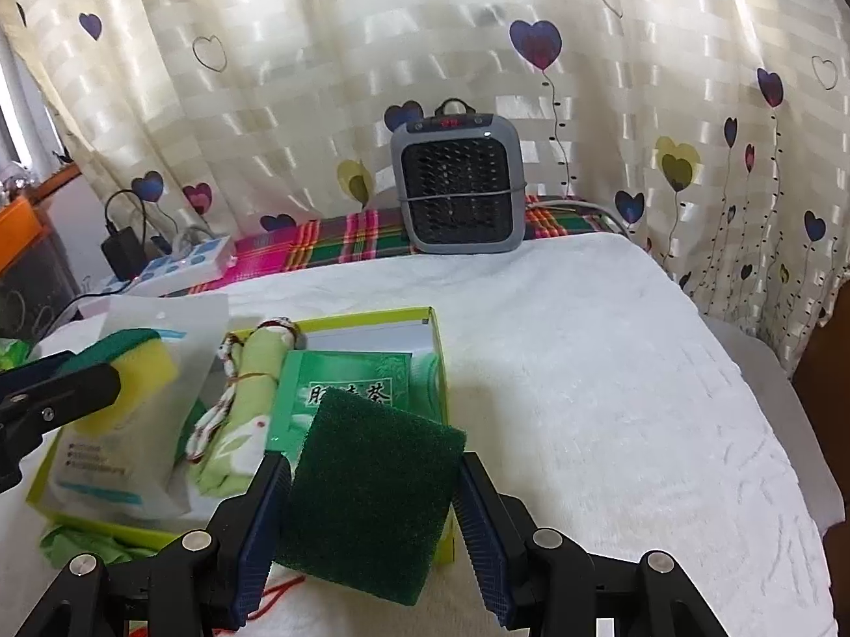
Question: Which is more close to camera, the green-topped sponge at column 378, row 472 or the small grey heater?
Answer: the green-topped sponge

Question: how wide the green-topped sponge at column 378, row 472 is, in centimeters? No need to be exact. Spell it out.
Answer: four centimetres

